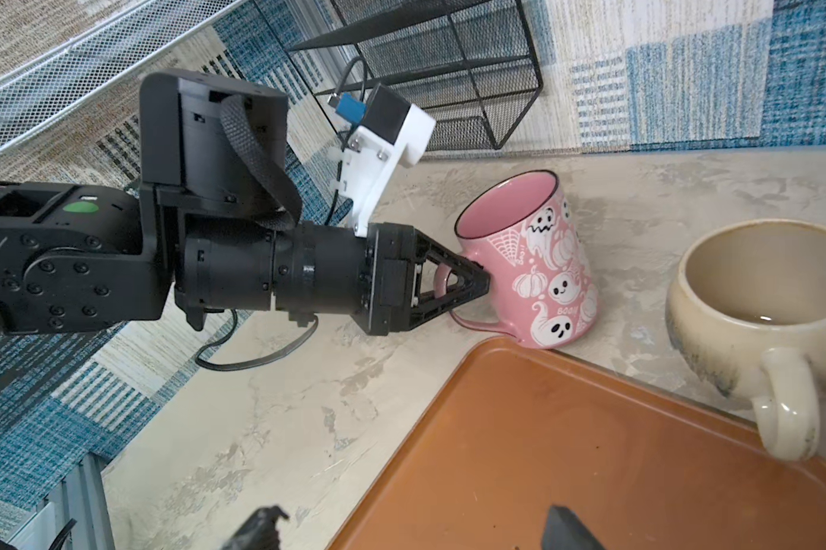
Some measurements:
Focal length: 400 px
Which way, left or right, should the pink ghost-print mug at (515, 230) be dragged across the image to reach the cream mug at (807, 304)? right
Compared with the pink ghost-print mug at (515, 230), which side is the orange tray at (733, 531) on in the image, left or right? right
For the orange tray at (733, 531) to reach the cream mug at (807, 304), which vertical direction in the image does it need to move? up
Up or down: where is the pink ghost-print mug at (515, 230) in the image relative to the orange tray at (733, 531)? up
